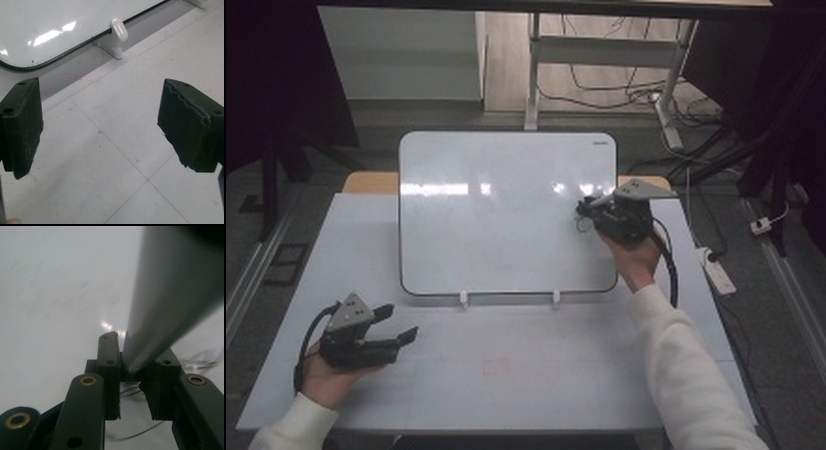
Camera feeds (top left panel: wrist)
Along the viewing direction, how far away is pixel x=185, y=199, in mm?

I'd estimate 144 mm.

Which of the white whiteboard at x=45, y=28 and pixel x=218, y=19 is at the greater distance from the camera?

My answer is pixel x=218, y=19.

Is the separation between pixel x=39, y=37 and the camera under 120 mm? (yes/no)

No.

